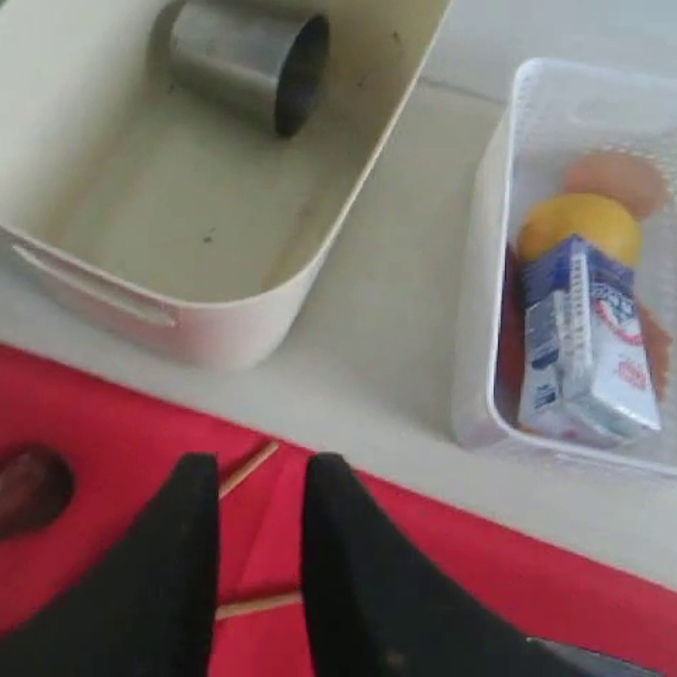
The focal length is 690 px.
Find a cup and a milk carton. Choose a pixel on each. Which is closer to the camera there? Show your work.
Cup: at (247, 55), depth ~ 40.4 cm
Milk carton: at (584, 339), depth ~ 31.6 cm
Depths: 31.6 < 40.4
Closer: milk carton
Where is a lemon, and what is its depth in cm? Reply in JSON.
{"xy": [578, 227], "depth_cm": 38.0}
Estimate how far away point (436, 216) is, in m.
0.440
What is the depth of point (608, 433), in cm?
31.9
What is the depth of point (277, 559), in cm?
36.4
